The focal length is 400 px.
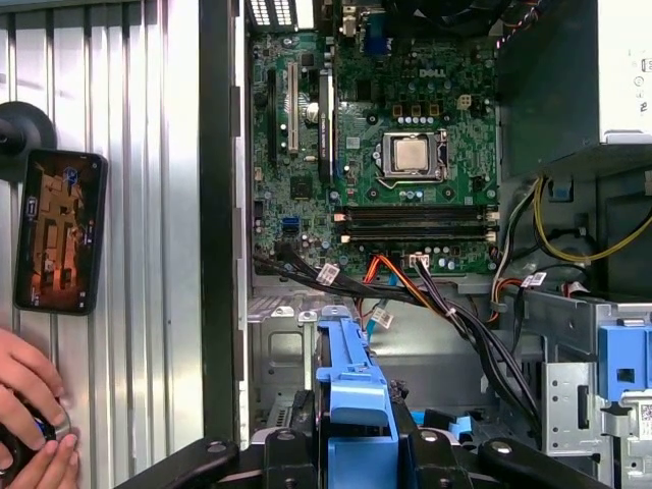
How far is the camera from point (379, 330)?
1.377ft

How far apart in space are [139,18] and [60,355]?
362mm

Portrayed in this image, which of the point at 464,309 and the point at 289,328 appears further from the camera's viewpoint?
the point at 289,328

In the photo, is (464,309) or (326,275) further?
(464,309)

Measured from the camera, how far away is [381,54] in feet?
1.318

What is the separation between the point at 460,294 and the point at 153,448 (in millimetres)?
359

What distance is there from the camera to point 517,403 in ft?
0.960

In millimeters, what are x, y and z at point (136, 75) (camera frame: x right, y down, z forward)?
(-199, -181, 418)

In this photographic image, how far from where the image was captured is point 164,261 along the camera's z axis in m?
0.418

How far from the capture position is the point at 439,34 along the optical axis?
1.151 feet

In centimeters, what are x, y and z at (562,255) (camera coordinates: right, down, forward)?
(21.6, 0.6, 36.5)

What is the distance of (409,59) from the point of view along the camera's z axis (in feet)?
1.319

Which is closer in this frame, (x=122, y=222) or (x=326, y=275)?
(x=326, y=275)

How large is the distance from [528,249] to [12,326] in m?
0.540

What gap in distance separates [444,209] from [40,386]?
430mm

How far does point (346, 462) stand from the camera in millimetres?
110

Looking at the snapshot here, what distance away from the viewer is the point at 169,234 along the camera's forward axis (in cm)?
41.8

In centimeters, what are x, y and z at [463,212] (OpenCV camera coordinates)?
(13.5, -3.6, 39.7)

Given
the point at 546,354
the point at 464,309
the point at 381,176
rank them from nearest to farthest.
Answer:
the point at 546,354 < the point at 464,309 < the point at 381,176

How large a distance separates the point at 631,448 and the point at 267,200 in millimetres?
342

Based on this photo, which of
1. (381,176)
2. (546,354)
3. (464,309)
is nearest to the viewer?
(546,354)

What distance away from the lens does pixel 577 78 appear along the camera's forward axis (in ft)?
0.935

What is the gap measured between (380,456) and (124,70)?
1.486 ft
